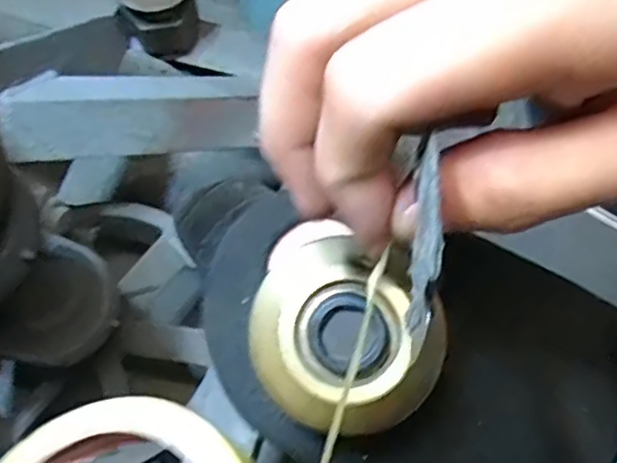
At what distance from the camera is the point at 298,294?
20.5 centimetres

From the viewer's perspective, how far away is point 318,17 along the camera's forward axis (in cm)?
14.1

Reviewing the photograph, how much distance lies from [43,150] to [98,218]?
0.212 m

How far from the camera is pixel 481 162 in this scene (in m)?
0.149

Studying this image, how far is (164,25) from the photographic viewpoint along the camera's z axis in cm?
70.5

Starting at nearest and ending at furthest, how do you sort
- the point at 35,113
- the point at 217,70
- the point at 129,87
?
the point at 35,113
the point at 129,87
the point at 217,70

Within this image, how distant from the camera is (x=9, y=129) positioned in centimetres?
58.8

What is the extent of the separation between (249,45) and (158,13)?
120 mm

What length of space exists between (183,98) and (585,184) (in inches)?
21.54

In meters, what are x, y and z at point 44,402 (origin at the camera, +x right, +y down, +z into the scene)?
(-0.297, 0.192, 0.733)

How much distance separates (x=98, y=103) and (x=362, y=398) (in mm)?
497

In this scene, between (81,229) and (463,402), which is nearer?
(463,402)

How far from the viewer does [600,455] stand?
25.0cm

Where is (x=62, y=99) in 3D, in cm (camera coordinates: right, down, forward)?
(-22.6, -12.1, 59.9)

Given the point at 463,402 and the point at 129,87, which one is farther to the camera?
the point at 129,87

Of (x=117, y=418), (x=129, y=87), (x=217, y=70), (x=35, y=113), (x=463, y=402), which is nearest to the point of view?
(x=117, y=418)

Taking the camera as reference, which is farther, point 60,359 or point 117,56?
point 117,56

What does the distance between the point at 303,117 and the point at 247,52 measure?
0.654 metres

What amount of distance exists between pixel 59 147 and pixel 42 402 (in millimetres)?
302

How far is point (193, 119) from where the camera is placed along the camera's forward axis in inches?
26.45

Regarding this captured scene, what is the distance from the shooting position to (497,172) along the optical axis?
0.148m

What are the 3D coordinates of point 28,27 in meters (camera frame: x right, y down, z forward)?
(-0.337, -0.245, 0.784)

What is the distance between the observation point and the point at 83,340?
0.626m
